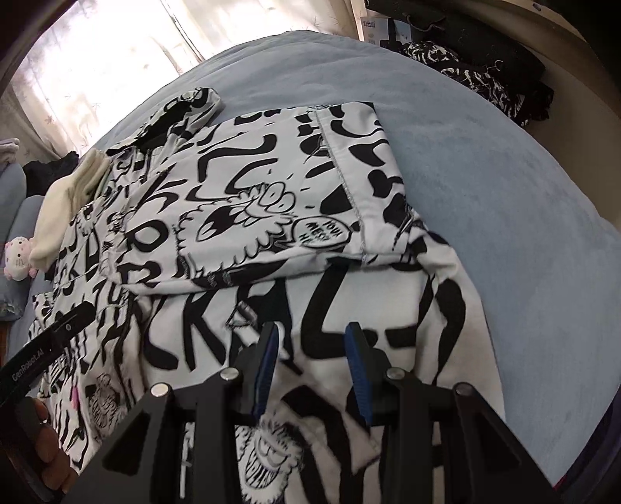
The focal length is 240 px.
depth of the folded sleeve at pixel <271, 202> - 204 millimetres
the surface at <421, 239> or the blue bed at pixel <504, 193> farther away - the blue bed at pixel <504, 193>
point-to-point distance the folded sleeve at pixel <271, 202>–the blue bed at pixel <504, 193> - 222 millimetres
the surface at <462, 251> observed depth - 149 millimetres
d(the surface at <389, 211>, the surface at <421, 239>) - 32 millimetres
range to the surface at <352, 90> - 290 millimetres
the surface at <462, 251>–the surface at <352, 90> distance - 302 millimetres
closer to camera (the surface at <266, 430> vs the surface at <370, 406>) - the surface at <370, 406>
